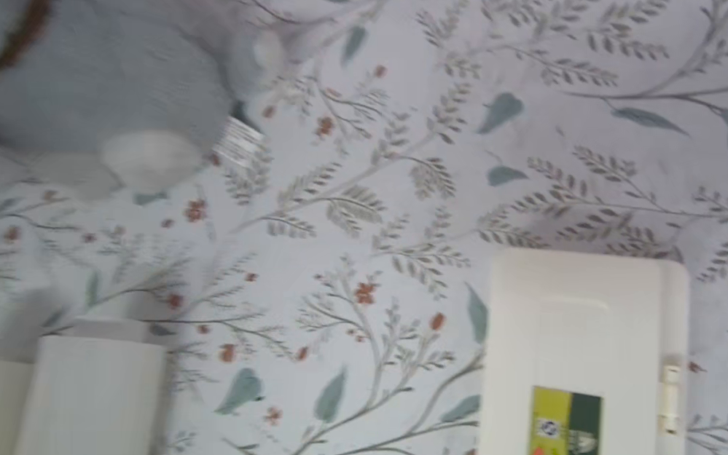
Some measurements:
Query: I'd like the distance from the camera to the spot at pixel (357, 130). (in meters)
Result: That's 0.333 m.
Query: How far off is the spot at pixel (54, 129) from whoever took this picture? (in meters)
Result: The depth is 0.305 m.
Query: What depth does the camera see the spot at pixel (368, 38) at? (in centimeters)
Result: Roughly 35.3 cm from the viewpoint.
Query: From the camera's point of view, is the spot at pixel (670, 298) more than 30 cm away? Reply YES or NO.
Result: NO
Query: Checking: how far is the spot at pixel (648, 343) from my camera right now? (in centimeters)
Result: The spot at pixel (648, 343) sits about 20.9 cm away.
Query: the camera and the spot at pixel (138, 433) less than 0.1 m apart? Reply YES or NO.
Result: NO
